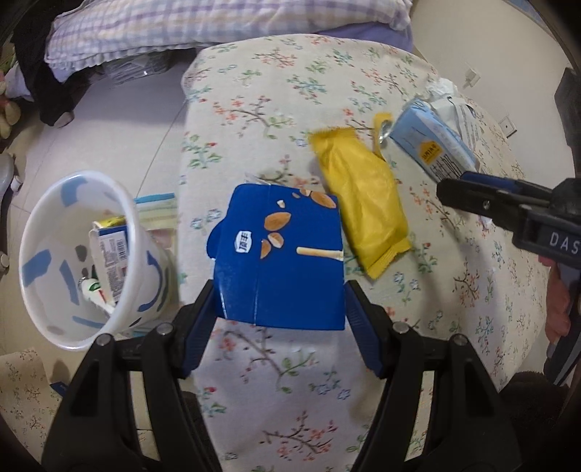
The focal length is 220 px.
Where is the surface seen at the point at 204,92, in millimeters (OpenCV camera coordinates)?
(-86, -152, 206)

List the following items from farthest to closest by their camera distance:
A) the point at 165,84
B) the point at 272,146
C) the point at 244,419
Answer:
the point at 165,84 > the point at 272,146 > the point at 244,419

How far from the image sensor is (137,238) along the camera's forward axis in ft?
0.531

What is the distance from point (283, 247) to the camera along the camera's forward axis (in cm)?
12.4

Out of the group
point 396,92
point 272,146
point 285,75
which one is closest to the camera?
point 272,146

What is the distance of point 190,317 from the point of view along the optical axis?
8.2 centimetres

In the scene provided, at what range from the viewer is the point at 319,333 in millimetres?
141

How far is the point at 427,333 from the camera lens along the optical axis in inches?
5.90

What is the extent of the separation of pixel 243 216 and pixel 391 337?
0.331 feet

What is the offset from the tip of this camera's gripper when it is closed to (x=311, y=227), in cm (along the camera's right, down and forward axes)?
(1.8, -3.6, 0.4)

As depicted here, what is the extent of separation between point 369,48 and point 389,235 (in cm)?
31.9

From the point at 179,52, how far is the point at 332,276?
1.109 meters

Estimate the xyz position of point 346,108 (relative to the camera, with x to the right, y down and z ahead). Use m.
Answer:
(0.071, -0.133, 0.214)

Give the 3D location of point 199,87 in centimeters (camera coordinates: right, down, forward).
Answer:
(-9.6, -16.5, 21.0)

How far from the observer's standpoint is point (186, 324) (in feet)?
0.251

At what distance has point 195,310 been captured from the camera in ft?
0.284

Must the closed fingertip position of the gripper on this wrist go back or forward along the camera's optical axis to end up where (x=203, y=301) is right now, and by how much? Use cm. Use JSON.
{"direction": "back", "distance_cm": 3.7}

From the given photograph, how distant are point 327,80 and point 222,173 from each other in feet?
0.597

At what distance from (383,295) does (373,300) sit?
11mm

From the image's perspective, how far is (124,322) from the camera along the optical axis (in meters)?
0.140

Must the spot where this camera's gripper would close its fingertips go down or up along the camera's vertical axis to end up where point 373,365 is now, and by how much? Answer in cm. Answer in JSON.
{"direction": "down", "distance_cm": 1.7}

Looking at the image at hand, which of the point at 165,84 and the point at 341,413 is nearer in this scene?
the point at 341,413

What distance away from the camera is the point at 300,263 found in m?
0.121

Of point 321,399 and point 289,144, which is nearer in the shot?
point 321,399

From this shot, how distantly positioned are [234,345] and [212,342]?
0.016 meters

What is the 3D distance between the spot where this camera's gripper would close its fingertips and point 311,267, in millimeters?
24

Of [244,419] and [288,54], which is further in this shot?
[288,54]
